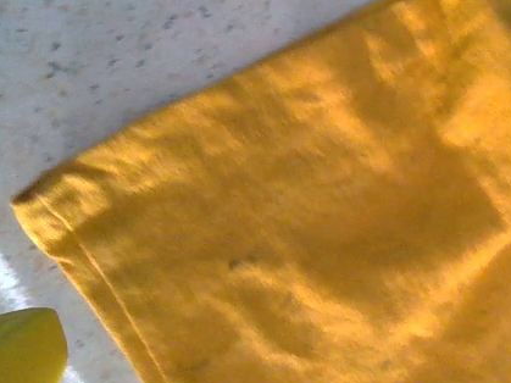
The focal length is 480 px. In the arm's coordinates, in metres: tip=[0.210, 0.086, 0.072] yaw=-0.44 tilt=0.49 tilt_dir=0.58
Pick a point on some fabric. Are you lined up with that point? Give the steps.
Fabric: pixel (325, 250)
Where the gripper would land: (247, 262)
Offset right in the image ≈ 0.026 m
Offset up in the image ≈ 0.003 m
Image right, in the arm's axes = (cos(yaw), sin(yaw)) = (cos(-0.44), sin(-0.44)) = (0.905, -0.426)
Image up, in the arm's axes = (-sin(yaw), cos(yaw)) = (0.426, 0.905)
Move = offset right × image right + offset up × image up = 0.026 × (0.905, -0.426) + 0.003 × (0.426, 0.905) = (0.025, -0.008) m
Goal = tip + move = (0.210, 0.086) + (0.025, -0.008) = (0.235, 0.078) m
Distance to move = √(0.025² + (-0.008)²) = 0.026 m
Lined up (within 0.02 m)? 0.026 ≥ 0.02, so no
